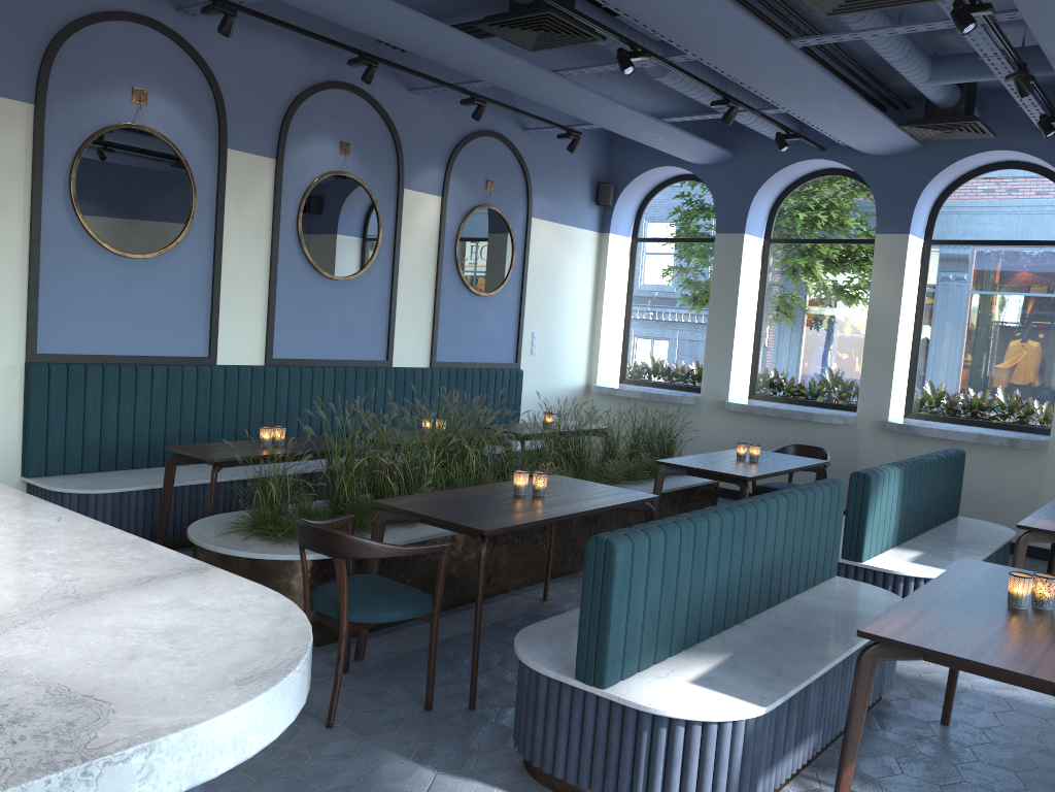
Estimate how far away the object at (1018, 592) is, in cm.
325.9
